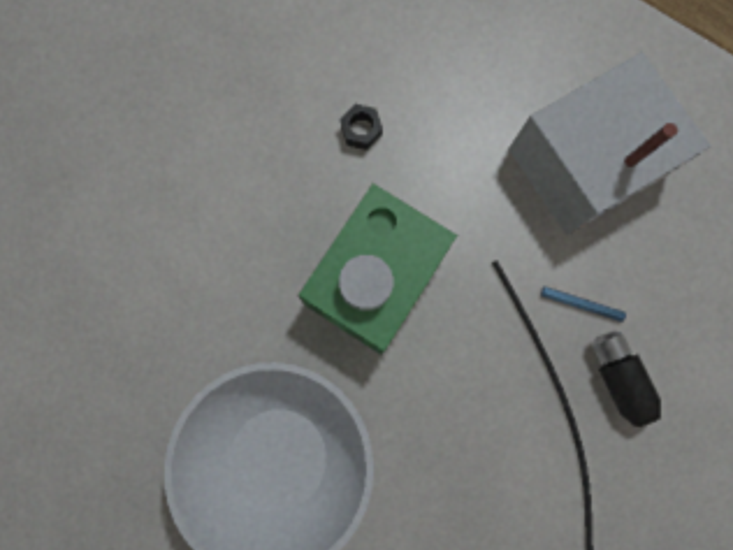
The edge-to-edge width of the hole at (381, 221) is 1.3 cm.
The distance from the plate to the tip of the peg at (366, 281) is 1.2 cm.
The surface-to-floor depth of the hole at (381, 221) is 0.6 cm.
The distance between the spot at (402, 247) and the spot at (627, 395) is 12.2 cm.
